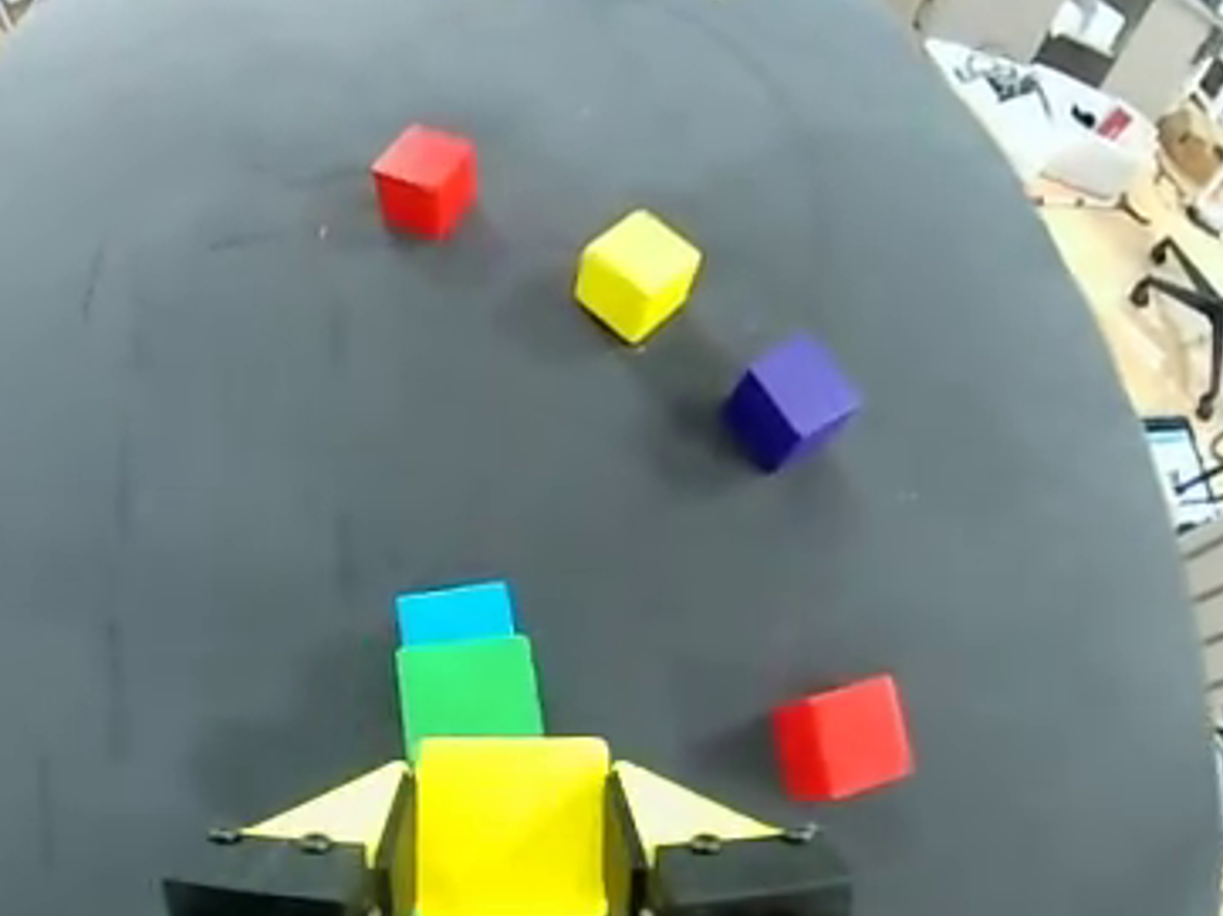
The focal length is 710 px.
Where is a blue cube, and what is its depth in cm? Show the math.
Pixel: (471, 610)
Opposite edges: (400, 621), (511, 607)
Size in pixels = sqrt((511 - 400)^2 + (621 - 607)^2) = 112 px
Physical size ≈ 3.0 cm
Depth = focal length * physical size / size in pixels = 710 * 3.0 / 112 = 19.0 cm
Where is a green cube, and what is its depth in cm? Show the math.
Pixel: (464, 691)
Opposite edges: (403, 705), (534, 689)
Size in pixels = sqrt((534 - 403)^2 + (705 - 689)^2) = 132 px
Physical size ≈ 3.0 cm
Depth = focal length * physical size / size in pixels = 710 * 3.0 / 132 = 16.1 cm
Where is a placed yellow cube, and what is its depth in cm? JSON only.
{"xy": [511, 809], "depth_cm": 10.6}
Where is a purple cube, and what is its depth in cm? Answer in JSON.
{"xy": [795, 397], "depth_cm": 21.8}
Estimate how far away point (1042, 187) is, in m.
1.43
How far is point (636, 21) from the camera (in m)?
0.35
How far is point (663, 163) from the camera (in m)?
0.30
